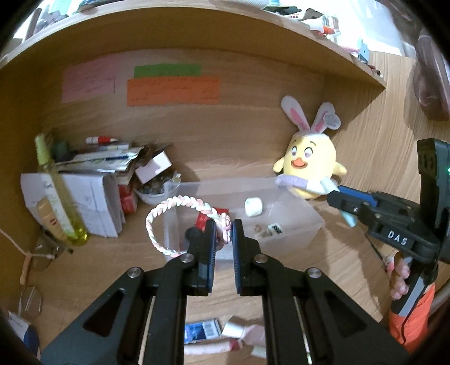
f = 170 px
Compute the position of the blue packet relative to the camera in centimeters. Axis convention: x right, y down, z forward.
[-2.8, 19.0, 16.0]

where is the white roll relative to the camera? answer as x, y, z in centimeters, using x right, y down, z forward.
[5.9, 5.2, 35.2]

